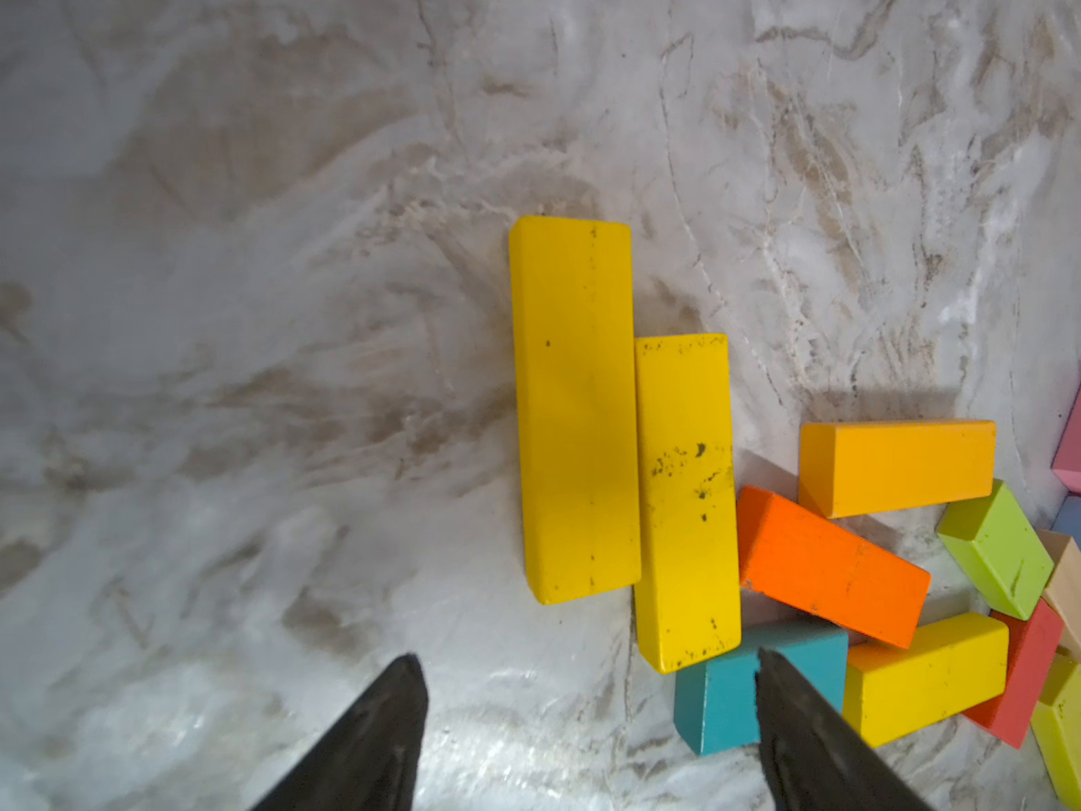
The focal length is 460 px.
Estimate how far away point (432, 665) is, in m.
0.124
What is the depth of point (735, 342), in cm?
15.7
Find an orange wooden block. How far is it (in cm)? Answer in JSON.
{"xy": [810, 564], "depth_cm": 15.7}
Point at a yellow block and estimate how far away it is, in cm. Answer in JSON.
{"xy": [571, 260], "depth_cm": 11.8}
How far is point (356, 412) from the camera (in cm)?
11.4
